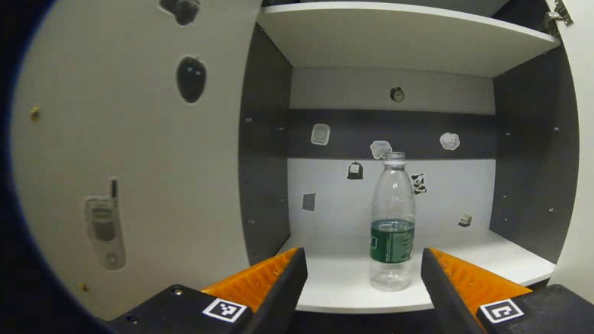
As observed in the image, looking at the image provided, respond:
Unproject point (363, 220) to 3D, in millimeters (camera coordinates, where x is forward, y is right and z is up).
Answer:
(515, 142, -139)

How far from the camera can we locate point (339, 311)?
0.28 m

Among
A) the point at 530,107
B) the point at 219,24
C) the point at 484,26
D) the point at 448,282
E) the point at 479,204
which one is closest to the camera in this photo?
the point at 448,282

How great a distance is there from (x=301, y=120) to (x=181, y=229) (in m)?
0.40

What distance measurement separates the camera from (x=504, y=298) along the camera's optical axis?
60 mm

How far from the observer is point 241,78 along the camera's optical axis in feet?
0.83

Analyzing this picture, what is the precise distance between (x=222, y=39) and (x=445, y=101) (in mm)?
476

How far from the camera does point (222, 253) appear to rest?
9.00 inches

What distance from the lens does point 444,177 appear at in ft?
1.52

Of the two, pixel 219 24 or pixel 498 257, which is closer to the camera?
pixel 219 24

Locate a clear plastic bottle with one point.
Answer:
(392,225)

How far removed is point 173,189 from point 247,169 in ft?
0.55

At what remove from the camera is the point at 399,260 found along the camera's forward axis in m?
0.28

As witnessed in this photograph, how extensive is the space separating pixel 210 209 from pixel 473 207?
548 mm

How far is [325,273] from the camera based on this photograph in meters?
0.38

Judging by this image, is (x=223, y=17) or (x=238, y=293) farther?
(x=223, y=17)

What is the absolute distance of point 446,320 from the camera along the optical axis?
75mm

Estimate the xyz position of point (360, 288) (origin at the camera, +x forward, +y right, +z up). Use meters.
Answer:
(0.323, 0.082, -0.215)
